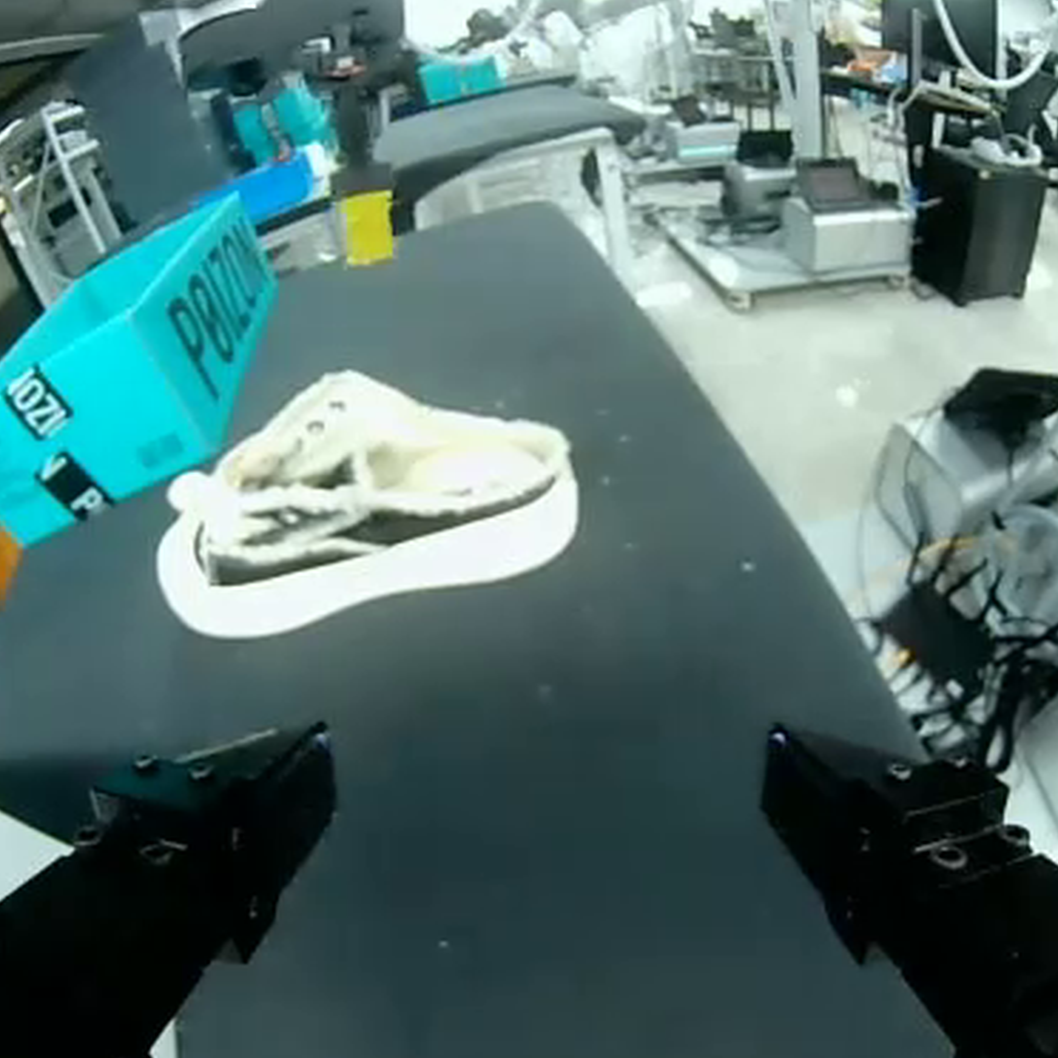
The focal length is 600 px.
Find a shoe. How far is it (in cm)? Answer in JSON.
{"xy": [368, 493], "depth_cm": 26.3}
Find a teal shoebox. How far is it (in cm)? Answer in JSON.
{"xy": [115, 393], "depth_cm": 39.4}
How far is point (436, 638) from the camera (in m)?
0.306
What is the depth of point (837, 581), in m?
1.007
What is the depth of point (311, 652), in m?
0.314
